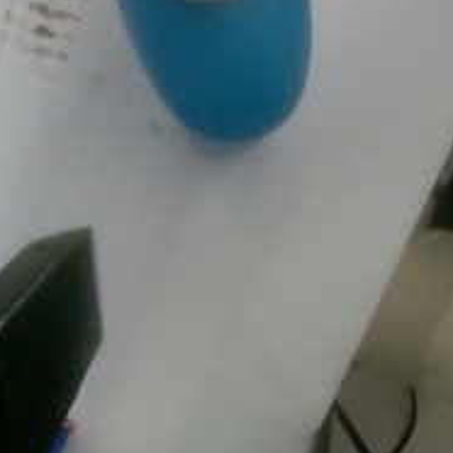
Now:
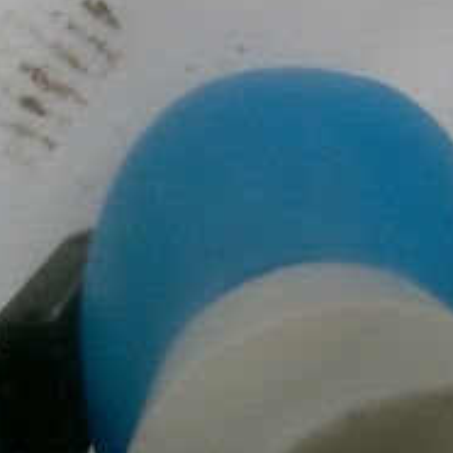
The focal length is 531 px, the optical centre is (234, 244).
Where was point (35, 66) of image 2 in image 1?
[39, 3]
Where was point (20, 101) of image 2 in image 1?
[35, 31]
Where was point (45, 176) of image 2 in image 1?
[65, 80]
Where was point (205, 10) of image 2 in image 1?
out of view
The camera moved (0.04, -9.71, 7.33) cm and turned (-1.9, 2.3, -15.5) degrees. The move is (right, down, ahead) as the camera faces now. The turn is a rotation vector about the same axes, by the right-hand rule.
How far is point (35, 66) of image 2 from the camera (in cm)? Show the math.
In image 1: (39, 3)
Lens distortion: small
Corrected for the turn = (39, 3) rotated by (1.9, -2.3, 15.5) degrees = (88, -70)
Shift in y = -70 - 66 = -136 px
Pixels from centre = -70 - 244 = -314 px
Depth = (focal length * move down - pixels from centre * move ahead) / shift = (531 * (-9.71) - (-314) * 7.33) / (-136) = (-5156.01 - (-2301.62)) / (-136) = -2854.39 / (-136) = 21.0 cm
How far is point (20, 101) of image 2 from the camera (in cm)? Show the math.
In image 1: (35, 31)
Lens distortion: small
Corrected for the turn = (35, 31) rotated by (1.9, -2.3, 15.5) degrees = (76, -43)
Shift in y = -43 - 101 = -144 px
Pixels from centre = -43 - 244 = -287 px
Depth = (focal length * move down - pixels from centre * move ahead) / shift = (531 * (-9.71) - (-287) * 7.33) / (-144) = (-5156.01 - (-2103.71)) / (-144) = -3052.3 / (-144) = 21.2 cm
